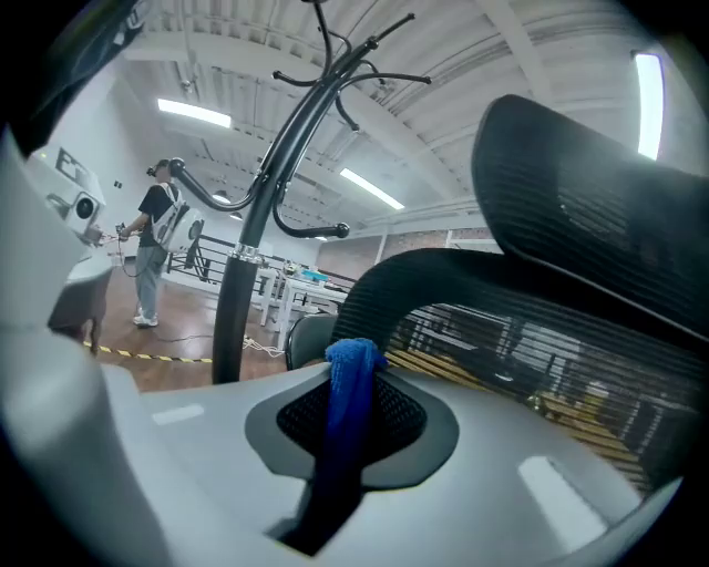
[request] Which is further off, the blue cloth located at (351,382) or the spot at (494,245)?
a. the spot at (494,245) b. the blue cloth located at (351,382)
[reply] a.
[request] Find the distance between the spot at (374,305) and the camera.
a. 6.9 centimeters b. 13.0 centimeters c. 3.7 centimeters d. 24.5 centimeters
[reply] b.
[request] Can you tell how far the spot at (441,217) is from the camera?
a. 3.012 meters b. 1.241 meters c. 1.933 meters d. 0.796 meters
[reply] a.
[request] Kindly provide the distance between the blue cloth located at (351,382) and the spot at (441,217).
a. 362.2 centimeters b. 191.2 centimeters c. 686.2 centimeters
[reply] a.
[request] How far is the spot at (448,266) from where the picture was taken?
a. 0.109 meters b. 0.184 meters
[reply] a.
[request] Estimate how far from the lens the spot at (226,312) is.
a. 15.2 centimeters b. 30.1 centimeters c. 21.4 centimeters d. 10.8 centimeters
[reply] c.
